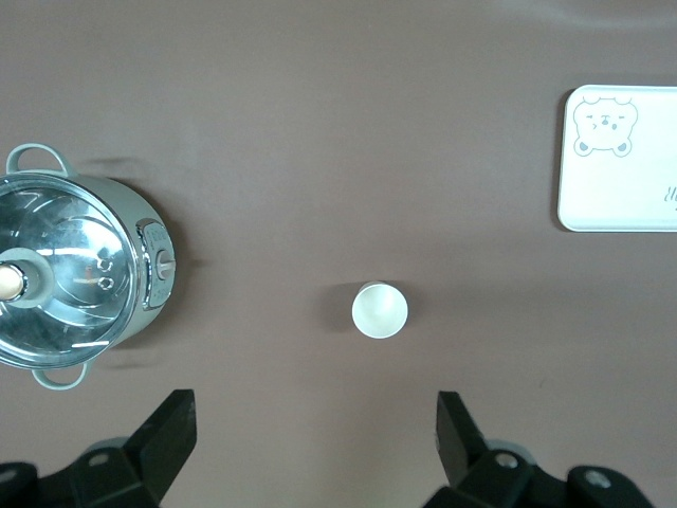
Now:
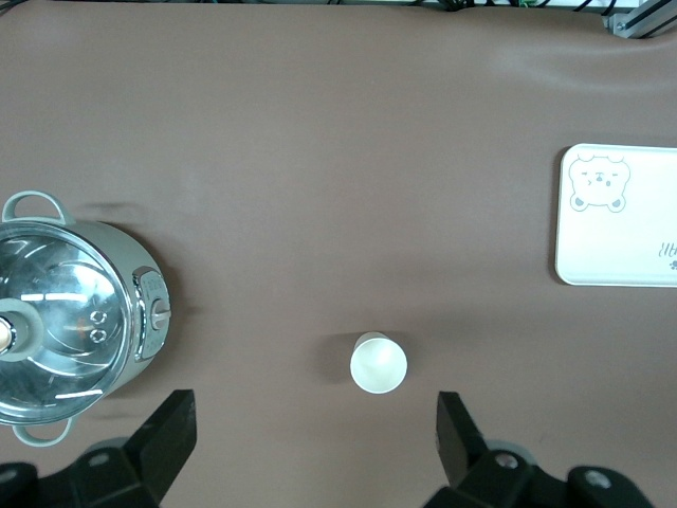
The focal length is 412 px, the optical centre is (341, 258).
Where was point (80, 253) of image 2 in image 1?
[86, 207]
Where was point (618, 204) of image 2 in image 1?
[624, 148]
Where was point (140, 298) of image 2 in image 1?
[145, 251]
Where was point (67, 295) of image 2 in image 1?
[75, 250]
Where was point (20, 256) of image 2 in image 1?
[28, 211]
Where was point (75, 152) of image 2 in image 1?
[74, 108]
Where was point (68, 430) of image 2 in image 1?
[84, 374]
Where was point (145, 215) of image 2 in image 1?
[146, 169]
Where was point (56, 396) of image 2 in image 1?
[70, 344]
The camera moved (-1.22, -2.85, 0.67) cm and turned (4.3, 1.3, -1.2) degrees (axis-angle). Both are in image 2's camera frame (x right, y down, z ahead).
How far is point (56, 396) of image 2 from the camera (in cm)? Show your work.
Same point in image 1: (70, 344)
Lens distortion: small
With the camera's turn undone = (70, 344) rotated by (-4.3, -1.3, 1.2) degrees = (49, 372)
Parallax in y = 372 - 396 = -24 px
Pixels from centre = 372 - 258 = 114 px
Depth = (focal length · move down - pixels from centre · move ahead) / parallax = (412 · (-2.85) - 114 · 0.67) / (-24) = (-1174.2 - 76.38) / (-24) = -1250.58 / (-24) = 52.1 cm
